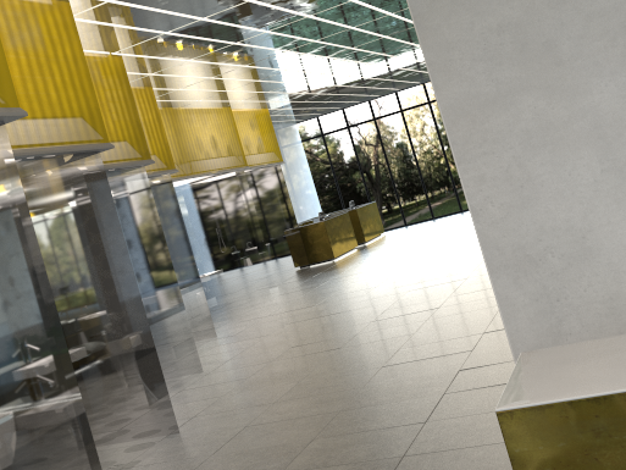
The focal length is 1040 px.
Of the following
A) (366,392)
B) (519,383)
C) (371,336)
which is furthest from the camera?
(371,336)

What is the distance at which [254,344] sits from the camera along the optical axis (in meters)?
20.9

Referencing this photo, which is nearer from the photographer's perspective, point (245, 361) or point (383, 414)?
point (383, 414)

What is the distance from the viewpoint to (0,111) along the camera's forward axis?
322 inches

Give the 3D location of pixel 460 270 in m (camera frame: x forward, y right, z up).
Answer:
(25.13, 3.16, -0.79)

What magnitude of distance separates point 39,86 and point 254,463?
16.6 feet

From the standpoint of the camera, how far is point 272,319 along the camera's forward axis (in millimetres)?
24780

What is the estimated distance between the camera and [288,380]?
52.1 ft

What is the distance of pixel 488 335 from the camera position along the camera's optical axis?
15719 mm

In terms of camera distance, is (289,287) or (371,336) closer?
(371,336)

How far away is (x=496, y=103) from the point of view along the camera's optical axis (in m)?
9.06

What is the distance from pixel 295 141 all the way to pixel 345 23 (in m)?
25.7

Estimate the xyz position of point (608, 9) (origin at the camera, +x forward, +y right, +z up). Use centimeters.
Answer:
(879, 217, 173)

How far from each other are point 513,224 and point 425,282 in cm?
1536

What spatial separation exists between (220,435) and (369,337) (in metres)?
5.64

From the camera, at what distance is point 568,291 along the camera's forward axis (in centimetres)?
910

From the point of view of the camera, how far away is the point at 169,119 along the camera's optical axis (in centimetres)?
2850

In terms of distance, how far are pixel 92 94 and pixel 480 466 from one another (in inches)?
276

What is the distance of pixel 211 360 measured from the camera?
2012 cm

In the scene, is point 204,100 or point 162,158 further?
point 204,100

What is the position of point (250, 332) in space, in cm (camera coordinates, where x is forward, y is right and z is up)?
(2316, -137, -213)

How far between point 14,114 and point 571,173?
4453 mm

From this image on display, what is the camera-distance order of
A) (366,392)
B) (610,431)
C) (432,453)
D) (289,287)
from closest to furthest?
(610,431), (432,453), (366,392), (289,287)
